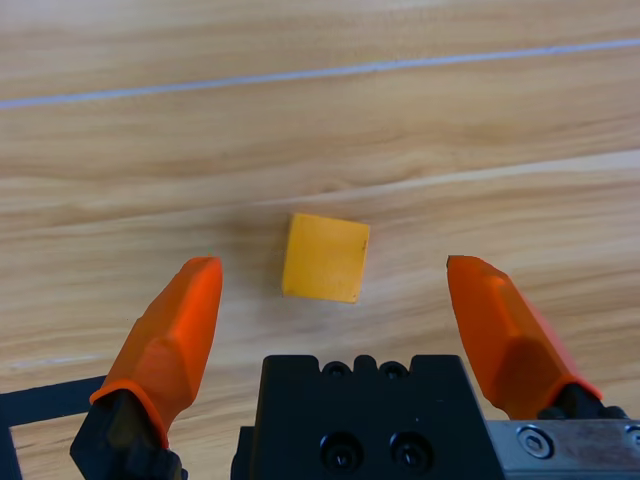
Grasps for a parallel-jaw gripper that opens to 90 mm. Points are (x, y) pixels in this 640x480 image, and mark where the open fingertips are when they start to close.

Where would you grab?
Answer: [[263, 244], [371, 259]]

